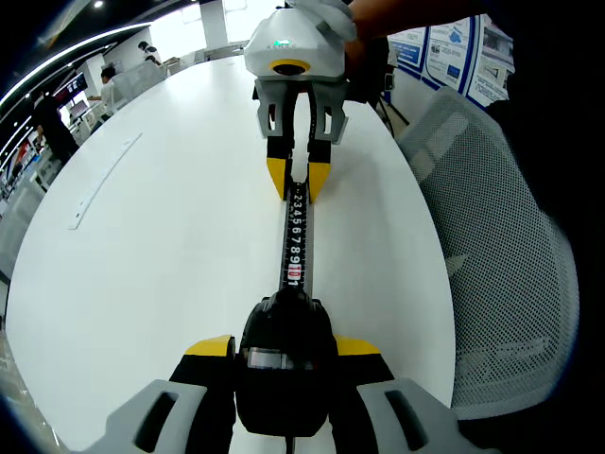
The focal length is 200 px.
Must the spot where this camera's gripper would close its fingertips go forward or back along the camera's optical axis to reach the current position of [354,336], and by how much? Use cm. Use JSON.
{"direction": "forward", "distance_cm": 3.3}

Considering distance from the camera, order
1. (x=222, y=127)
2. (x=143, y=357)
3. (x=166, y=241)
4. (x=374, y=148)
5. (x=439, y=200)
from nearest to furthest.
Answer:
(x=143, y=357) < (x=166, y=241) < (x=439, y=200) < (x=374, y=148) < (x=222, y=127)

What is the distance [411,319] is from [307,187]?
0.172 m

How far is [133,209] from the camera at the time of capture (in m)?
0.231

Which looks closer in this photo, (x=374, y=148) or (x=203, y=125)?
(x=374, y=148)

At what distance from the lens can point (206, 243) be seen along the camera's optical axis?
197mm

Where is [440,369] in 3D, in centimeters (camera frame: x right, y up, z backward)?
(14.0, -12.4, -12.2)

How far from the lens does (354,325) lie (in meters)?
0.153

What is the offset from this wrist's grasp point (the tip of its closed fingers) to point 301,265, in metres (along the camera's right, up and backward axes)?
(0.004, 0.036, -0.060)

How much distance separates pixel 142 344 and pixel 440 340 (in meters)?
0.297

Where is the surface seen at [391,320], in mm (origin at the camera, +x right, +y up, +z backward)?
(88, -72, -153)

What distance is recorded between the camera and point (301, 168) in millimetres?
248

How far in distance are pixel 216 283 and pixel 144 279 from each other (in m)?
0.095

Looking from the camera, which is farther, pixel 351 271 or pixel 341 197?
pixel 341 197

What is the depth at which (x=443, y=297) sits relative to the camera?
0.157 m

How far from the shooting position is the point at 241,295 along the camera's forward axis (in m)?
0.170

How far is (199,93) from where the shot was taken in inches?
19.51

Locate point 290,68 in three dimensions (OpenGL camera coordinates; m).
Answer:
(-0.002, 0.121, -0.103)

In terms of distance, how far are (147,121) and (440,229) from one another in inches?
31.04

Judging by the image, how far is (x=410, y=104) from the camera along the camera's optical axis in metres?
1.283

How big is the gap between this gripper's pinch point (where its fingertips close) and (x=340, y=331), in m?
0.054

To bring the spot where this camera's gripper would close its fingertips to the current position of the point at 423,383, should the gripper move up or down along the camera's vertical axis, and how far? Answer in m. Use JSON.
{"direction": "down", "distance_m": 0.073}

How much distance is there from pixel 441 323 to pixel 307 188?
0.665 feet

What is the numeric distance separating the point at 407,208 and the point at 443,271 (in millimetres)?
88

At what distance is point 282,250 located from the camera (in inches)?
7.49

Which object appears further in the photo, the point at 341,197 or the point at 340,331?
the point at 341,197

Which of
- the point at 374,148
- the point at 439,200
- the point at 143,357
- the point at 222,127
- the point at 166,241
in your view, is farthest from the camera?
the point at 222,127
